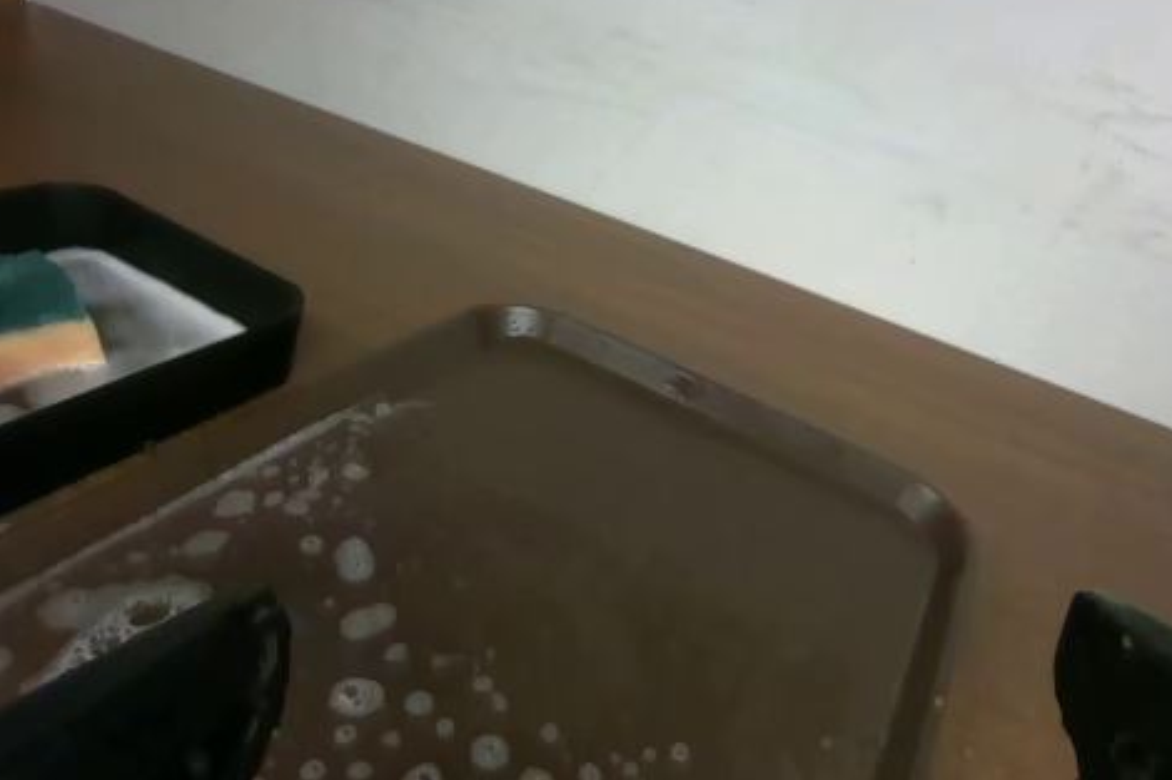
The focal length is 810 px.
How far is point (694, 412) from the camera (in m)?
0.452
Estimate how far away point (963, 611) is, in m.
0.351
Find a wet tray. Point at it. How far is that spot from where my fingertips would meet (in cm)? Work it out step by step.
Where the fingertips would meet: pixel (666, 628), depth ≈ 9.5 cm
Wet tray: pixel (612, 581), depth ≈ 33.2 cm
Forward = object depth - fingertip depth = 33.2 - 9.5 = 23.7 cm
Right of the fingertips ≈ -2.3 cm
Down from the fingertips ≈ 6.8 cm
Straight-line distance = sqrt(forward^2 + right^2 + down^2) = sqrt(23.7^2 + (-2.3)^2 + 6.8^2) = 24.8 cm
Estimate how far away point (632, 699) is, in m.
0.285
